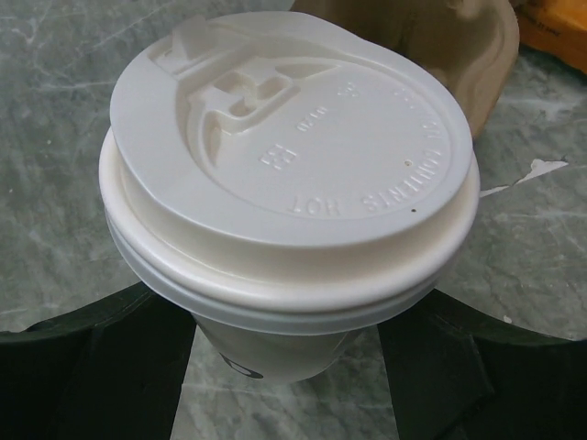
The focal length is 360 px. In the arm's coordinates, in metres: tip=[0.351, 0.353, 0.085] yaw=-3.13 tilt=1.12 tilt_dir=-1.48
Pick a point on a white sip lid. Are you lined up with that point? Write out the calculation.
White sip lid: pixel (290, 173)
Where the gripper would land if it went straight down: (287, 262)
Offset right in the image ~ 0.016 m
Offset up in the image ~ 0.009 m
Image right, in the arm's axes = (cos(yaw), sin(yaw)) = (cos(-3.13), sin(-3.13)) = (-1.000, -0.012)
Image up, in the arm's axes = (-sin(yaw), cos(yaw)) = (0.012, -1.000)
Move = offset right * image right + offset up * image up = 0.016 * (-1.000, -0.012) + 0.009 * (0.012, -1.000) = (-0.016, -0.009) m
Goal = tip + move = (0.351, 0.353) + (-0.016, -0.009) = (0.335, 0.344) m
Length of the move = sqrt((-0.016)**2 + (-0.009)**2) = 0.018 m
Lined up (within 0.02 m)? 0.018 < 0.02, so yes
